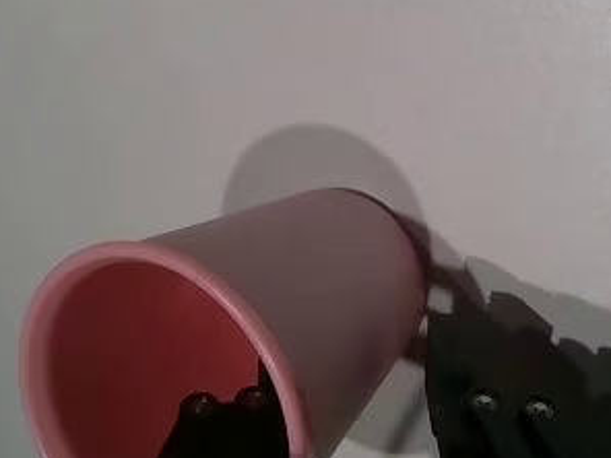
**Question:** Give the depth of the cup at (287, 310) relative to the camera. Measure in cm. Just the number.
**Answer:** 14.6

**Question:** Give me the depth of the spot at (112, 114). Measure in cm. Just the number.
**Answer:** 27.7

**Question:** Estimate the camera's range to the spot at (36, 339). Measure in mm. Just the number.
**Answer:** 163

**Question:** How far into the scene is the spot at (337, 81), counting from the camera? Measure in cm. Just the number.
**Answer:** 22.3

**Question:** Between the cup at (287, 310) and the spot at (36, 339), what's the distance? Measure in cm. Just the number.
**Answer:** 5.3

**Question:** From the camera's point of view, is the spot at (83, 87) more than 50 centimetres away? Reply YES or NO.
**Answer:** NO

